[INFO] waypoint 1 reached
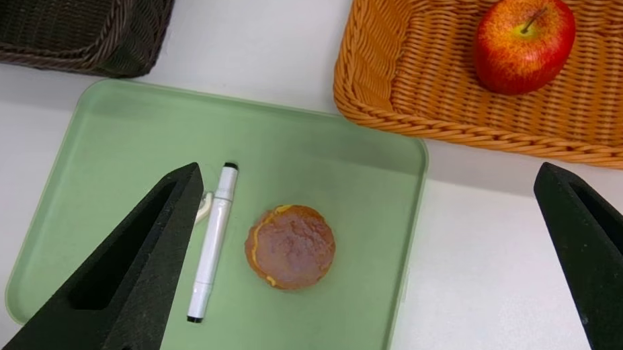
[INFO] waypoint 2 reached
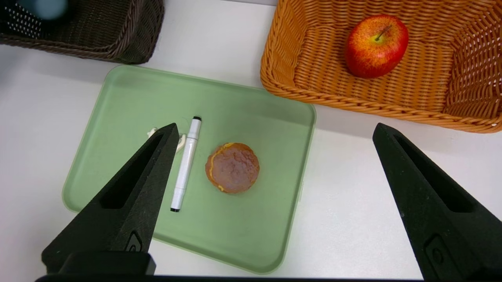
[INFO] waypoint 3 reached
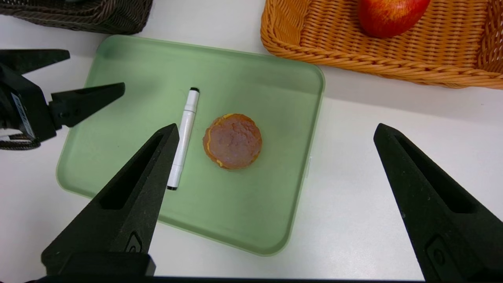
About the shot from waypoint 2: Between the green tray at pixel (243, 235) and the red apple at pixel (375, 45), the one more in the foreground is the red apple.
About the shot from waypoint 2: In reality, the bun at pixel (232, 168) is 0.072 metres wide.
